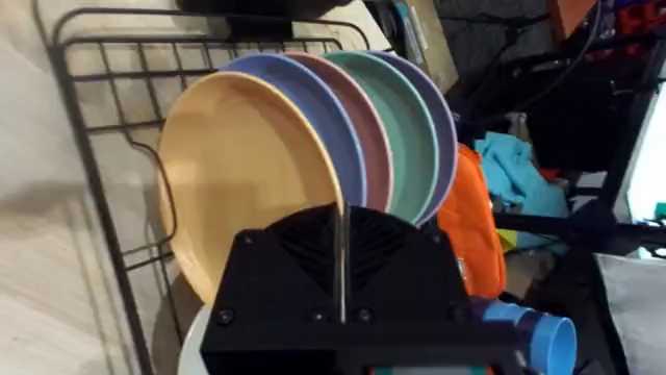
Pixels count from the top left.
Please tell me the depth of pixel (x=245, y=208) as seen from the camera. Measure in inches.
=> 9.3 in.
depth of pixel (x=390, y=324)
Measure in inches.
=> 4.4 in.
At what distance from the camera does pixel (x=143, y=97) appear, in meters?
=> 0.319 m.
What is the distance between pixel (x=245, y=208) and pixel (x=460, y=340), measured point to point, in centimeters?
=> 16.2 cm.
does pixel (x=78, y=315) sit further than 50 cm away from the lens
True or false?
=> False.
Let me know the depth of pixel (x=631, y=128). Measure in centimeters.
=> 142.1 cm.
